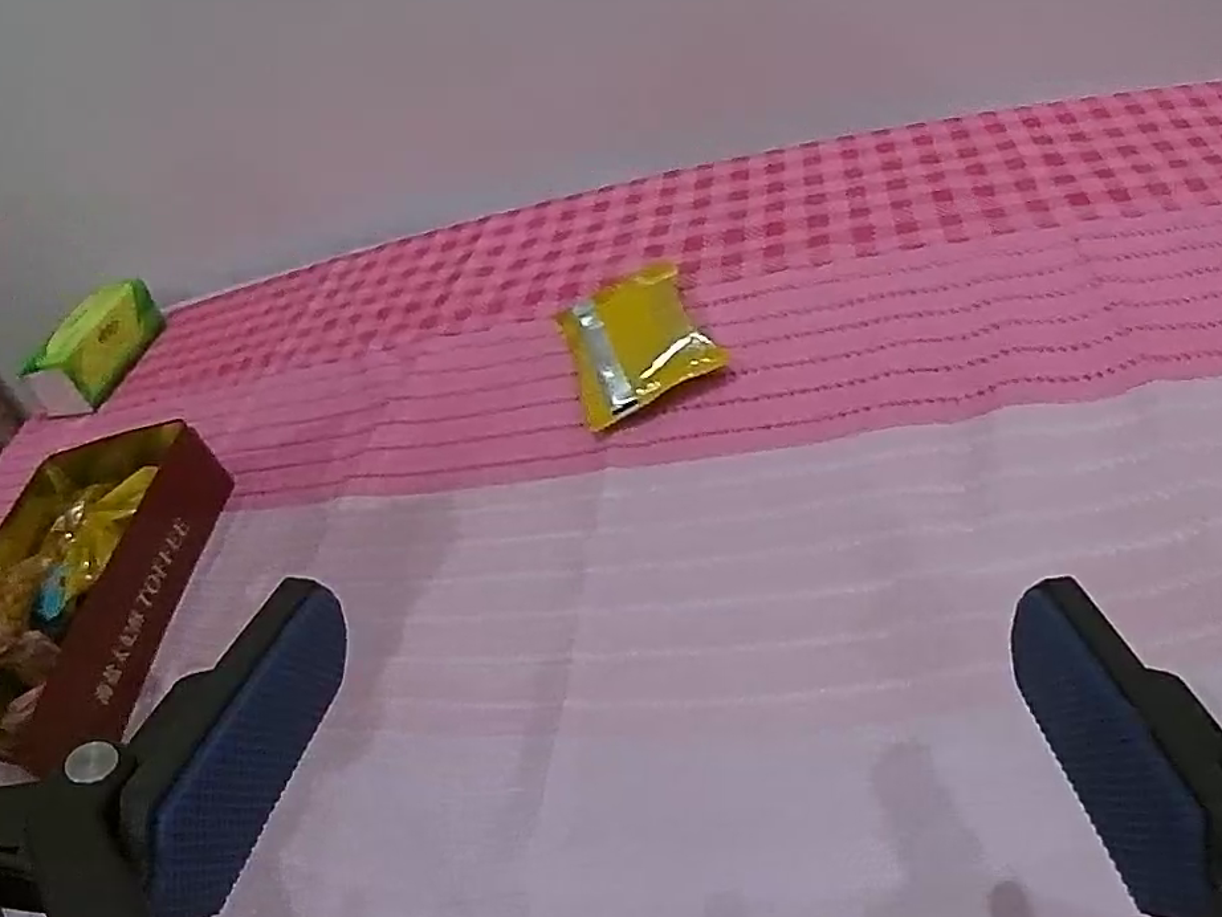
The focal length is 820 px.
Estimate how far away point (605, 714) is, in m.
0.264
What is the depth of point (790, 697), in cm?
25.0
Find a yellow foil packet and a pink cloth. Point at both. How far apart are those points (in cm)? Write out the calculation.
Yellow foil packet: pixel (632, 339), depth ≈ 40.7 cm
Pink cloth: pixel (677, 770), depth ≈ 24.0 cm
Offset across the image ≈ 14.3 cm
Depth offset = 40.7 - 24.0 = 16.7 cm
Total distance = √(offset across the image² + depth offset²) = √(14.3² + 16.7²) = 22.0 cm
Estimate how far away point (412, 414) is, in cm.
44.4
